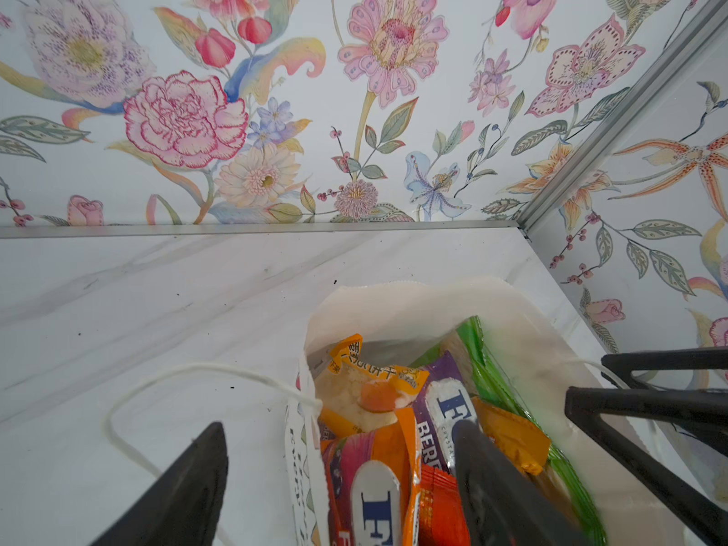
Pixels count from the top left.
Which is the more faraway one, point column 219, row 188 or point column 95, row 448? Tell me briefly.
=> Point column 219, row 188 is the farther one.
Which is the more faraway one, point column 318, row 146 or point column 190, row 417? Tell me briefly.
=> Point column 318, row 146 is the farther one.
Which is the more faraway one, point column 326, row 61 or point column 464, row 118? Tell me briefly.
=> Point column 464, row 118 is the farther one.
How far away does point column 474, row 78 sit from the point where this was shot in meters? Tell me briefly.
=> I'd estimate 0.50 m.
